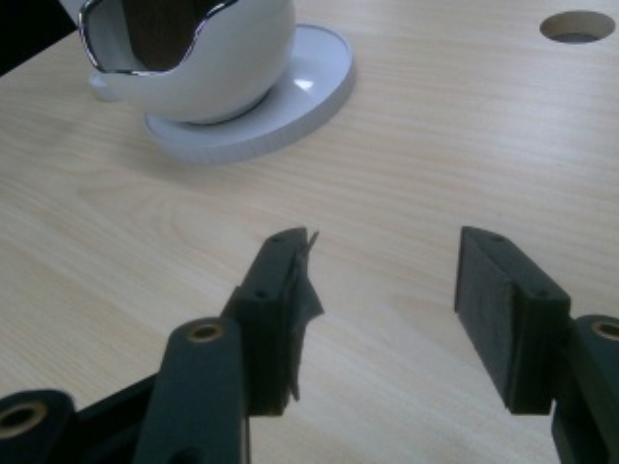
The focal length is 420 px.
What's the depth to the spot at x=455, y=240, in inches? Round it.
8 inches
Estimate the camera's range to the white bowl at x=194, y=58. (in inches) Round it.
9 inches
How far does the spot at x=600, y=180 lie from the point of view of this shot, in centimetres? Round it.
19 centimetres
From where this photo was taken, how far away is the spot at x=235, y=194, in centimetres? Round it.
26 centimetres
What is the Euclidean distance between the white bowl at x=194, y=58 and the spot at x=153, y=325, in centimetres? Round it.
14 centimetres
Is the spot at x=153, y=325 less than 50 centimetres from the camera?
yes
